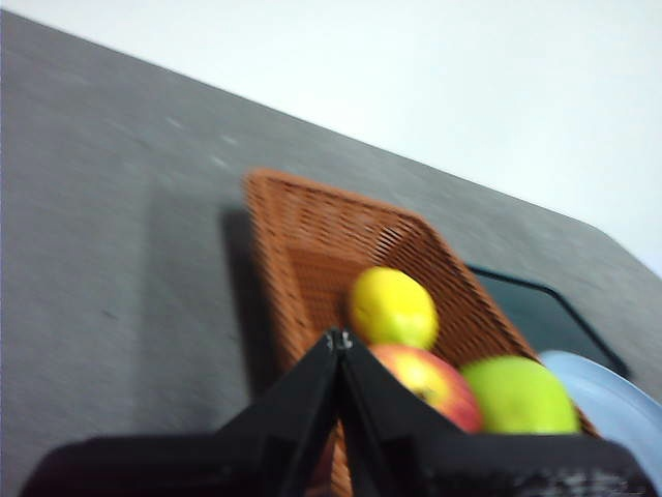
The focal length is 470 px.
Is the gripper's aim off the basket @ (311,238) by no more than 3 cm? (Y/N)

N.

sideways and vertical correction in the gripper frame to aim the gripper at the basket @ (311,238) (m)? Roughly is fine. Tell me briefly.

Move the gripper 0.02 m left and 0.07 m down.

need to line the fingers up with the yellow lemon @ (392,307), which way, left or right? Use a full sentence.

The lateral correction needed for the yellow lemon @ (392,307) is to the right.

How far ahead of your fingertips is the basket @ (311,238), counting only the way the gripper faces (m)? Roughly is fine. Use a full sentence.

Measured along the approach axis, the fingertips are short of the basket @ (311,238) by 0.28 m.

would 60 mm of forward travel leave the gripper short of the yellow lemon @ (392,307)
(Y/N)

Y.

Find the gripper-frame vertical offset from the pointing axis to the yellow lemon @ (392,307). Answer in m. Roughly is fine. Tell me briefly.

You'd move 0.07 m down.

